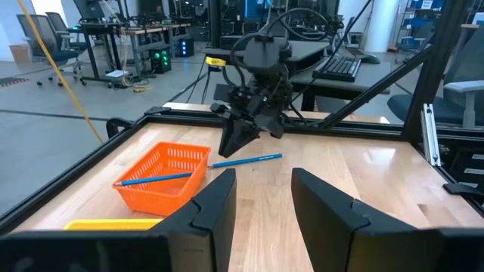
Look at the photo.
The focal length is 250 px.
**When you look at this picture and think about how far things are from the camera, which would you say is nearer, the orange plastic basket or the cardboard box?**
The orange plastic basket.

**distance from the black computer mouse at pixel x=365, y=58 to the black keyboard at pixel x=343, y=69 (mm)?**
~368 mm.

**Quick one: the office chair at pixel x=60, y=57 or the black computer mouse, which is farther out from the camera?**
The office chair.

